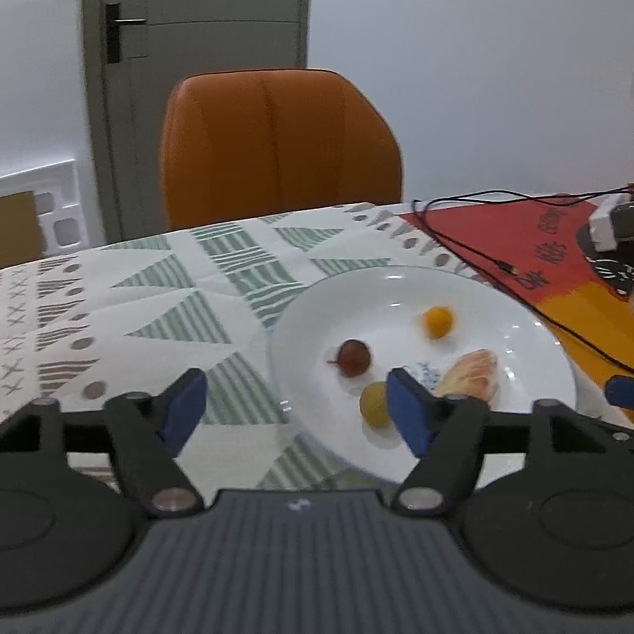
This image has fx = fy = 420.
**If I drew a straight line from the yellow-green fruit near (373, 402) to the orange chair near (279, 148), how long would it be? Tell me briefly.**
60.6 centimetres

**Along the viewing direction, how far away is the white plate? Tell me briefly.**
28.4 centimetres, roughly.

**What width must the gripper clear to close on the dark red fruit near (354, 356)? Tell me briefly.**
2.4 centimetres or so.

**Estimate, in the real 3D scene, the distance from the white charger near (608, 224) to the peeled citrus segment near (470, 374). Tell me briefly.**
Roughly 39.5 centimetres.

